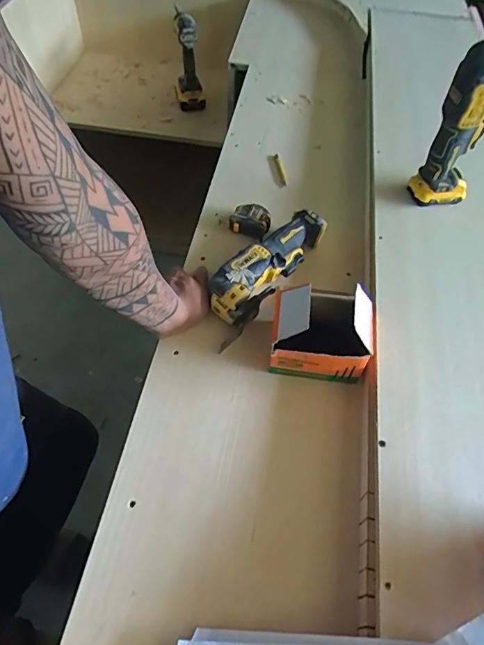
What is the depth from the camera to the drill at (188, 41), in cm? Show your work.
Opposite edges: (176, 6), (189, 111)
True span across the line of sight ~ 32.0 cm
Apparent span = sqrt((189 - 176)**2 + (111 - 6)**2) = 106 px
Focal length ~ 450 px
Depth = focal length * true span / apparent span = 450 * 32.0 / 106 = 135.8 cm
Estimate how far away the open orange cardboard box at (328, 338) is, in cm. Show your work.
Opposite edges: (272, 332), (373, 332)
True span across the line of sight ~ 14.1 cm
Apparent span = 373 - 272 = 101 px
Depth = focal length * true span / apparent span = 450 * 14.1 / 101 = 62.8 cm
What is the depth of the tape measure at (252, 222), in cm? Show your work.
Opposite edges: (228, 221), (271, 221)
True span across the line of sight ~ 7.5 cm
Apparent span = 271 - 228 = 43 px
Depth = focal length * true span / apparent span = 450 * 7.5 / 43 = 78.5 cm
